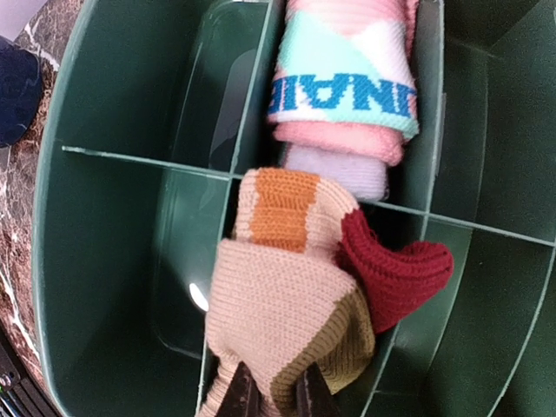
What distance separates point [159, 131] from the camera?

Maybe 13.8 cm.

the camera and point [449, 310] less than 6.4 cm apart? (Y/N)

N

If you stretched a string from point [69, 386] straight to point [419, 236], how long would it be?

About 14.6 cm, straight-line.

